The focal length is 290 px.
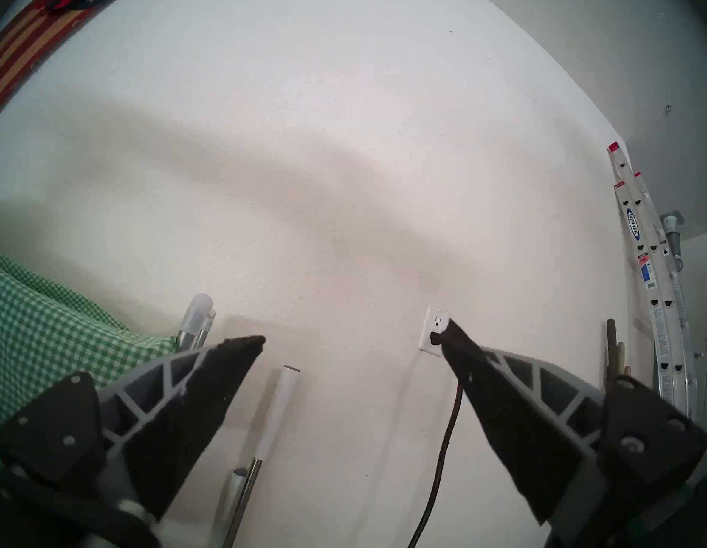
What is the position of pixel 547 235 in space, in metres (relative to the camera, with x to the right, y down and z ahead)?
(0.690, -0.135, 0.972)

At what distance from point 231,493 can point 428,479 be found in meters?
0.417

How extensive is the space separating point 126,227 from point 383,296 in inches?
20.61

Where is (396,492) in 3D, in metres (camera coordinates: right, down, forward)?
(0.092, 0.461, 0.568)

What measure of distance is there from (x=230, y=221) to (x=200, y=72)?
373mm

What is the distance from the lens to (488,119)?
98.2 centimetres

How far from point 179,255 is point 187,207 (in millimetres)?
94

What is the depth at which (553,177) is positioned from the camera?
108.7 centimetres

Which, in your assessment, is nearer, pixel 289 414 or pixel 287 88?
pixel 289 414

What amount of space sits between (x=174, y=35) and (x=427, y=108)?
72.8 cm

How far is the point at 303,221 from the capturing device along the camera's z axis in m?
0.608

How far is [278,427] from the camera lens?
50.2 cm

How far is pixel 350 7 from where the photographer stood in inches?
32.64

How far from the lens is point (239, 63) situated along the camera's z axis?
0.621 m

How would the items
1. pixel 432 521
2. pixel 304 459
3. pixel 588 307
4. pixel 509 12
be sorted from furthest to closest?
pixel 509 12
pixel 588 307
pixel 432 521
pixel 304 459

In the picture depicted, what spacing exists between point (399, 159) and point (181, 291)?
1.982 ft

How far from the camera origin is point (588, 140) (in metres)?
1.390

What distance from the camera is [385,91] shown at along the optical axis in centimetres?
79.4

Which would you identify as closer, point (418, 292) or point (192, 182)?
point (192, 182)

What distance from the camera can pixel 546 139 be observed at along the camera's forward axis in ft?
3.750

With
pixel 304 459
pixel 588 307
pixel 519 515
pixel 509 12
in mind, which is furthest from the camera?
pixel 509 12

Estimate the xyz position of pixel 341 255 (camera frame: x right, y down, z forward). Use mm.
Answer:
(-26, -41, 628)

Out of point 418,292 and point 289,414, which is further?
point 418,292
